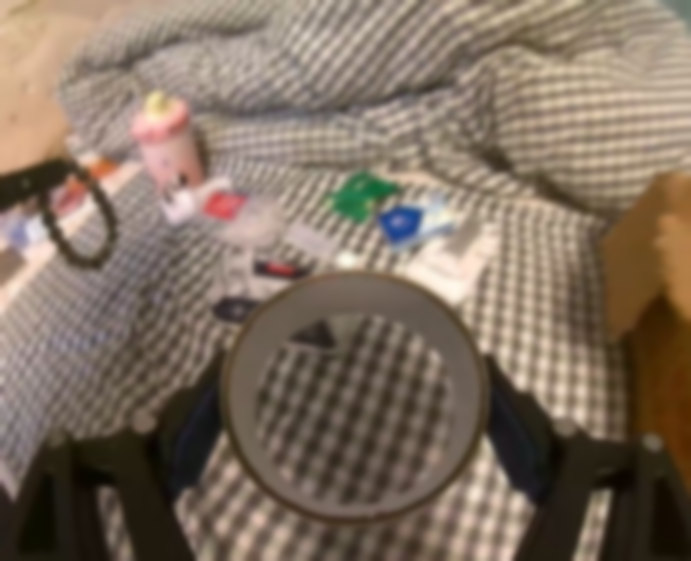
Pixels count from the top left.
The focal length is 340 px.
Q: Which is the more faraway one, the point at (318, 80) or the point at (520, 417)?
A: The point at (318, 80).
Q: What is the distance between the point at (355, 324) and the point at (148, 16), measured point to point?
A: 59.6cm.
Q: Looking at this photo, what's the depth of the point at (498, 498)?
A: 18.6cm.
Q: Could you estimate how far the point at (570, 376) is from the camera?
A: 23.3cm.
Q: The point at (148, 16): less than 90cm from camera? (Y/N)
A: Y.
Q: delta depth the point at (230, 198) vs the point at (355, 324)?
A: 4.6cm.
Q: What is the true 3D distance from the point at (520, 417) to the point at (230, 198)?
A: 33.7cm.
